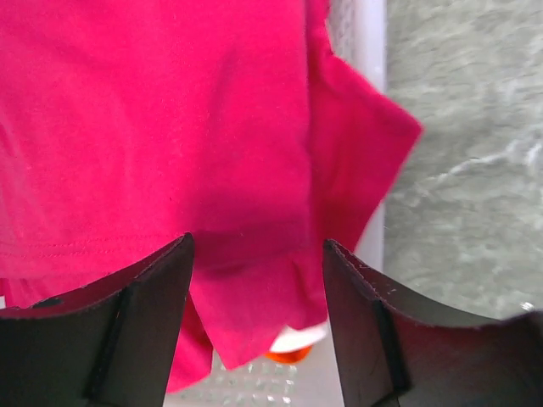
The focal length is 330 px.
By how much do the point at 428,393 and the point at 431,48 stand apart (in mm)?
268

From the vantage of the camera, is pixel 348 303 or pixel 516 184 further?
pixel 516 184

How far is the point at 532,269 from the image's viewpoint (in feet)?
0.842

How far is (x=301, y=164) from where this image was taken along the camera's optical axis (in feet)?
0.525

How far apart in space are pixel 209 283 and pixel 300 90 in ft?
0.350

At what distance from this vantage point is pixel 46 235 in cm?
17.7

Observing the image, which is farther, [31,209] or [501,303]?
[501,303]

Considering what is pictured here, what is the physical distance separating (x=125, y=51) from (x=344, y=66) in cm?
10.5

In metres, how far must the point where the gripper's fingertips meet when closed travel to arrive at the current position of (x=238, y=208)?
0.023

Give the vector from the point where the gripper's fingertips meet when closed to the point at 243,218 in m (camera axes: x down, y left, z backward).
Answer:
(-0.011, 0.008, -0.015)

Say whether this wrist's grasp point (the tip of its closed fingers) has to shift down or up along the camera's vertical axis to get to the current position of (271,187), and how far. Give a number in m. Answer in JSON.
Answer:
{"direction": "up", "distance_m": 0.026}

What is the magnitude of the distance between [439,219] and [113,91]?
0.247 m

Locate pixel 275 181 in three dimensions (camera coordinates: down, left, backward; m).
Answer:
(-0.011, -0.002, -0.160)

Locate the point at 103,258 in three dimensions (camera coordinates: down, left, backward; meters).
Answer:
(0.028, 0.088, -0.173)

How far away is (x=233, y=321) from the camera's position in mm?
189

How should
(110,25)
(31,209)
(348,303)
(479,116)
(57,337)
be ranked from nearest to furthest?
(57,337) < (348,303) < (110,25) < (31,209) < (479,116)

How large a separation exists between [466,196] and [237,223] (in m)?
0.197

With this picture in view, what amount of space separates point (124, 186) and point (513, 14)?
292mm

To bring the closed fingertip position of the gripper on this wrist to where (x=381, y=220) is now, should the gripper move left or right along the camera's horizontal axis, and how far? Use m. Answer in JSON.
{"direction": "right", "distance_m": 0.064}

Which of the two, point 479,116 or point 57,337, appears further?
point 479,116

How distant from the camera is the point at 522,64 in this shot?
24.3cm

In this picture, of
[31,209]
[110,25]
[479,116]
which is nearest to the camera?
[110,25]

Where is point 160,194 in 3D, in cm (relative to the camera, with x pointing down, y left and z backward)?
(-0.5, 5.3, -16.2)

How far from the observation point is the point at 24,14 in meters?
0.158

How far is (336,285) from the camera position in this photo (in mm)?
118

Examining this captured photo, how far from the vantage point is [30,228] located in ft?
0.587

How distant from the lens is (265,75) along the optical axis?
0.154m
